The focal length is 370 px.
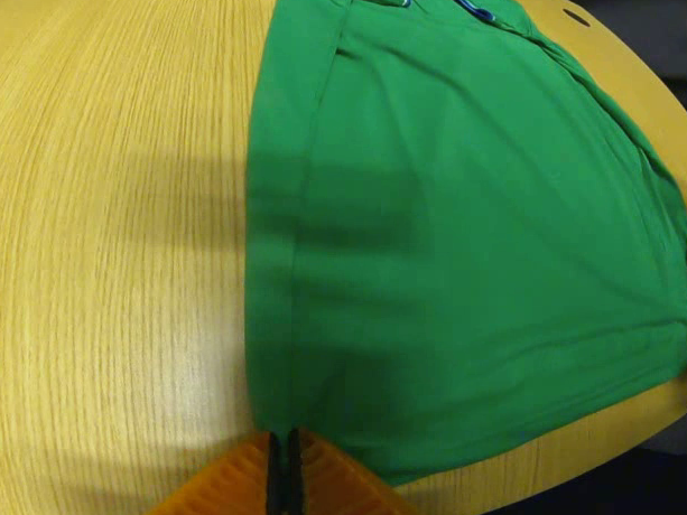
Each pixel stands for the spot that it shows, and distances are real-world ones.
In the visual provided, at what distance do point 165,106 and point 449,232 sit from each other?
0.527 ft

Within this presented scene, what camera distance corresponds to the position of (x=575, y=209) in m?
0.20

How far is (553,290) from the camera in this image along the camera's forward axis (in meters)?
0.18

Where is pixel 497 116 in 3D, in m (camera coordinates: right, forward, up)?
(0.111, 0.216, 0.108)

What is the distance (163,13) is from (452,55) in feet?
0.72

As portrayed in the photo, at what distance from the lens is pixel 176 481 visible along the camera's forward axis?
0.10 m

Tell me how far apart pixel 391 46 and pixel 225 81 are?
12.8 centimetres

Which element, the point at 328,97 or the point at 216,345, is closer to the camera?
the point at 216,345

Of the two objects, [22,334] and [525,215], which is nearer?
[22,334]

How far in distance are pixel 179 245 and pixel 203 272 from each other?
0.054 ft

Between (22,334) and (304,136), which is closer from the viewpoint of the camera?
(22,334)

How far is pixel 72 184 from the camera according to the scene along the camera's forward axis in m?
0.13

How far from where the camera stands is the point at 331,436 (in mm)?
131

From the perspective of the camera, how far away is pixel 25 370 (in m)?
0.10

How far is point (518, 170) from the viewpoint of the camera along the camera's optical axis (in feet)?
0.66

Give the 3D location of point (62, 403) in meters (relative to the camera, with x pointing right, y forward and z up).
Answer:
(-0.106, 0.096, -0.066)

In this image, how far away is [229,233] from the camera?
0.465 ft

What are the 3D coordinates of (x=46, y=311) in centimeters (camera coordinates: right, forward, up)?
(-11.7, 10.6, -2.5)

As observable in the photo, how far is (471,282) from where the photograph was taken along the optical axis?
0.17 meters

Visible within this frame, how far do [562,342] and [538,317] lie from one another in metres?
0.03

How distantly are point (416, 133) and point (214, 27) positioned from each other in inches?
6.23
